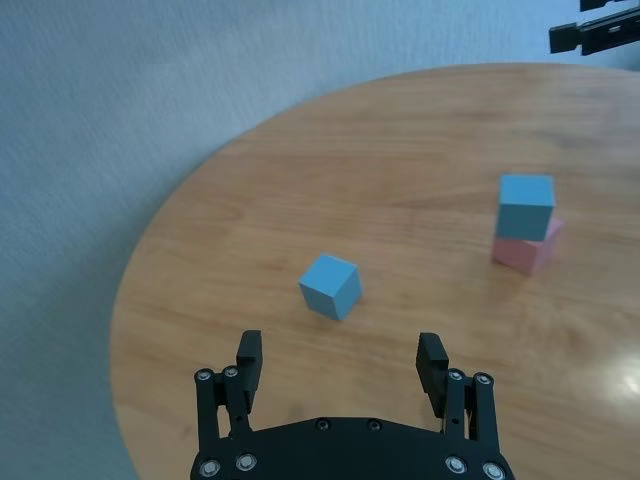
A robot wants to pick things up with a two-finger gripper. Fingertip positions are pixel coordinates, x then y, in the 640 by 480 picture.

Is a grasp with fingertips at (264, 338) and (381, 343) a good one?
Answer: No

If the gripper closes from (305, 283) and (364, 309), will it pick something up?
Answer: Yes

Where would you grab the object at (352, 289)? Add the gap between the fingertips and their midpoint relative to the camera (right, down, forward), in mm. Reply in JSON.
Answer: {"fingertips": [[300, 328], [366, 267]], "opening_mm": 69, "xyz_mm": [14, 38, 283]}

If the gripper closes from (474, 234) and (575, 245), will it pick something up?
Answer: Yes

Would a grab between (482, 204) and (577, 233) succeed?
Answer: Yes

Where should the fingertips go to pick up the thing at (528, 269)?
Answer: [[474, 253], [566, 202]]

